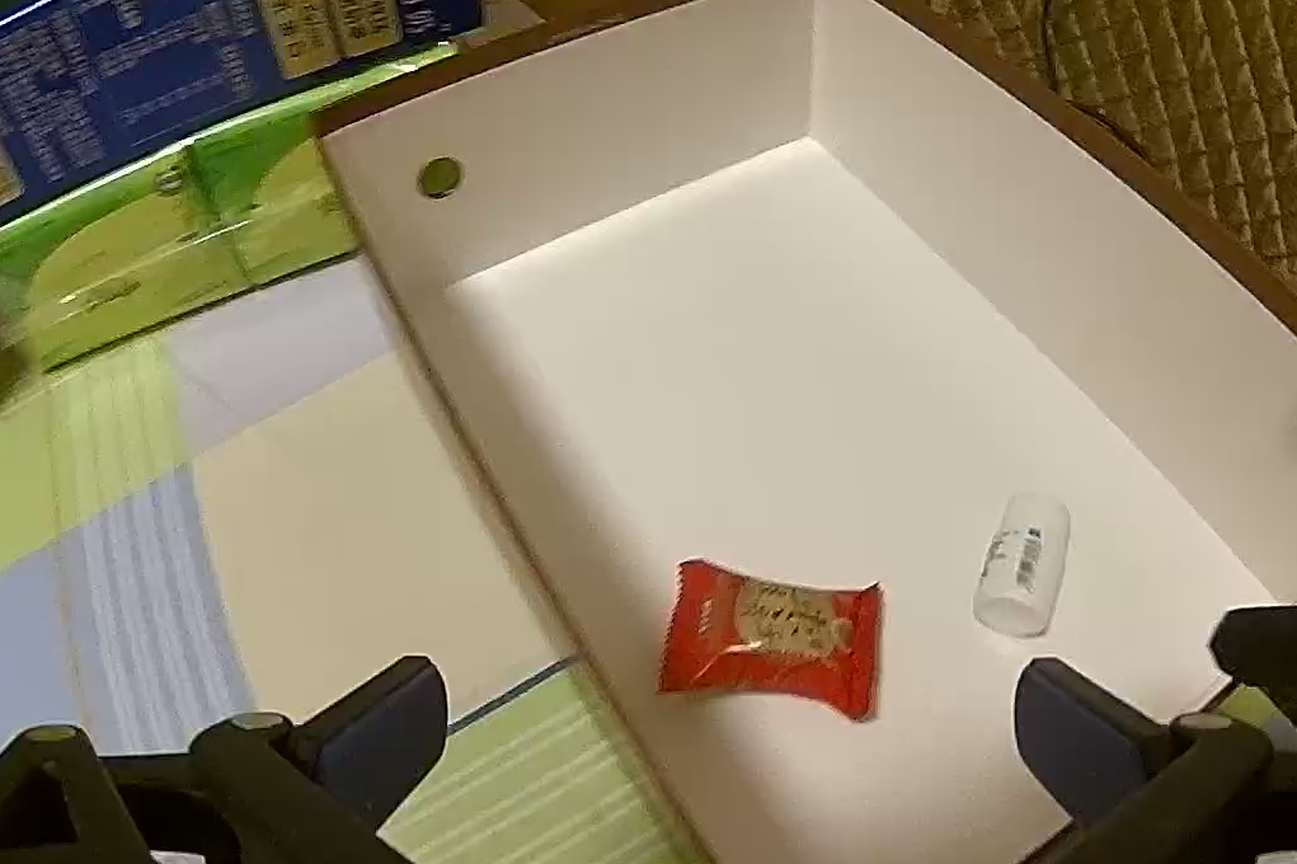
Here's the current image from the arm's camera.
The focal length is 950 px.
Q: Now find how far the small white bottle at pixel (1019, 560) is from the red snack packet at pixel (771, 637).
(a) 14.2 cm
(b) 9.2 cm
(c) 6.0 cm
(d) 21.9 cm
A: (b) 9.2 cm
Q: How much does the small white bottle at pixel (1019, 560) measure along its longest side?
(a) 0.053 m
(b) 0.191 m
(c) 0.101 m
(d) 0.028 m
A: (a) 0.053 m
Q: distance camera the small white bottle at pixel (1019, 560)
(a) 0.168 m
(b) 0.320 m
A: (b) 0.320 m
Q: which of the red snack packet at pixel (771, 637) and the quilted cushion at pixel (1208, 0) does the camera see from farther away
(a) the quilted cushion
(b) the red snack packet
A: (a) the quilted cushion
